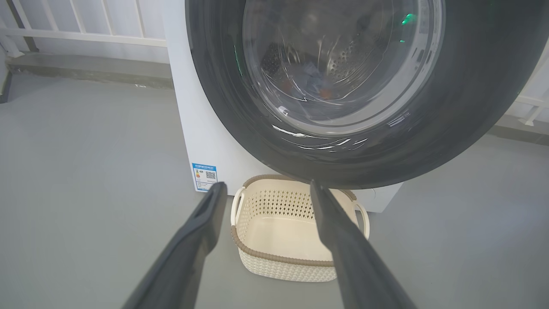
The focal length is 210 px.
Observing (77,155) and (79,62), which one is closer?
(77,155)

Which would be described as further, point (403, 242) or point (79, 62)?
point (79, 62)

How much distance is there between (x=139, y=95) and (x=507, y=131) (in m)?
2.080

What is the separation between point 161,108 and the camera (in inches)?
36.35

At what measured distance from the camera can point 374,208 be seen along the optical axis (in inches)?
24.08

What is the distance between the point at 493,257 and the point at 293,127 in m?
0.688

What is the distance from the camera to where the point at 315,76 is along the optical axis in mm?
411

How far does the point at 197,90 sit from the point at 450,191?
929 millimetres

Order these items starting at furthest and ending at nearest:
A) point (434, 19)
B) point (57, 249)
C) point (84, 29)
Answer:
1. point (84, 29)
2. point (57, 249)
3. point (434, 19)

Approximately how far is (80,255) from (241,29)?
605mm

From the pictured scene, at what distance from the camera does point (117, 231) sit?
1.683ft

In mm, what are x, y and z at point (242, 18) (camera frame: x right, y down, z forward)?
(-55, -223, 353)

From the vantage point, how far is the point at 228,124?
42.4 centimetres

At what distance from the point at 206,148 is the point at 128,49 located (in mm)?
1012

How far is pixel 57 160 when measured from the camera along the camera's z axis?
0.656m

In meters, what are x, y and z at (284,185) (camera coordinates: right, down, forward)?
(0.025, 0.095, 0.547)

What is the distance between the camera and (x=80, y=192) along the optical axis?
0.583 metres

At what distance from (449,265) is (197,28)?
2.591 ft

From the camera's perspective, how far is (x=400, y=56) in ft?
1.230

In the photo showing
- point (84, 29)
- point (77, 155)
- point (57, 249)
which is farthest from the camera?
point (84, 29)

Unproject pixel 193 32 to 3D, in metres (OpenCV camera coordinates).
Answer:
(-0.134, -0.191, 0.339)

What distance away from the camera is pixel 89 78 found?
40.63 inches

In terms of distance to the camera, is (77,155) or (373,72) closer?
(373,72)
